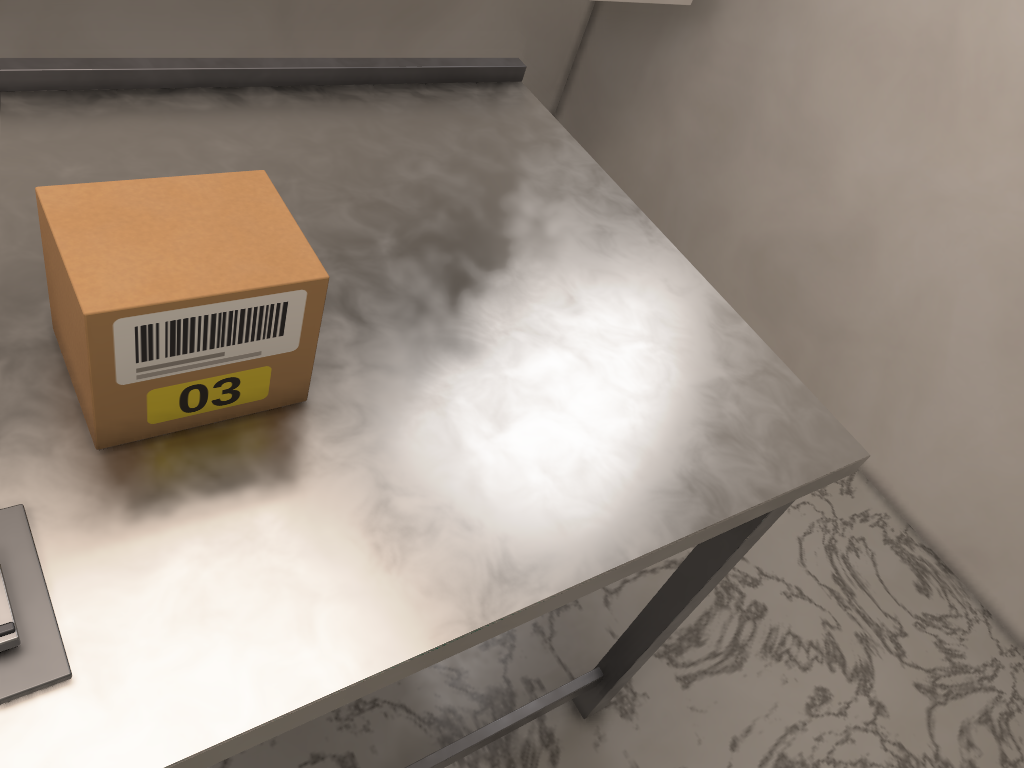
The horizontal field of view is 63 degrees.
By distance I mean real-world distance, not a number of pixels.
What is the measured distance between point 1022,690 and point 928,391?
74.3 cm

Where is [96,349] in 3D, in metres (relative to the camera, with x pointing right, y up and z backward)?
(-0.329, 0.027, -0.662)

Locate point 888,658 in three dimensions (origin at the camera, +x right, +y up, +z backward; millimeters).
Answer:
(875, -638, -1944)

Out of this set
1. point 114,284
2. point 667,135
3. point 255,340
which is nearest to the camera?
point 114,284

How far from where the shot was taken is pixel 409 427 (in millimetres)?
873

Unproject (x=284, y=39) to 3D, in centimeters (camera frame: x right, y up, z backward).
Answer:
(-63.6, 96.4, -234.1)

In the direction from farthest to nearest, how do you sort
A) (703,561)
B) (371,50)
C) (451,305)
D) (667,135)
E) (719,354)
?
1. (667,135)
2. (371,50)
3. (703,561)
4. (719,354)
5. (451,305)

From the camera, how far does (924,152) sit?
2028 millimetres

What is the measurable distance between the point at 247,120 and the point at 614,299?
1.850ft

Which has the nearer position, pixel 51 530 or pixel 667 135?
pixel 51 530

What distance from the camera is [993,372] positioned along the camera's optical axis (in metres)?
2.005

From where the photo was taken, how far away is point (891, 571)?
2.136 meters

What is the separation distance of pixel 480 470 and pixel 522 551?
0.326ft

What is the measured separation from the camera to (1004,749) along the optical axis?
6.127ft

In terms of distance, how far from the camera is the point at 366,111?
1.264 metres

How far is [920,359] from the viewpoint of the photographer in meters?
2.148

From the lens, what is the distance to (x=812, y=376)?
2.429 meters

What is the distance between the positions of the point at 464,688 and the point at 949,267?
1.509 m

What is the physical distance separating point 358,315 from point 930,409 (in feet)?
5.696

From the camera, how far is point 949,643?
2.030 m

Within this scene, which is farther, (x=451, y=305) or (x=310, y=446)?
(x=451, y=305)

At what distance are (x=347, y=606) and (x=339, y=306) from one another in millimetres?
377
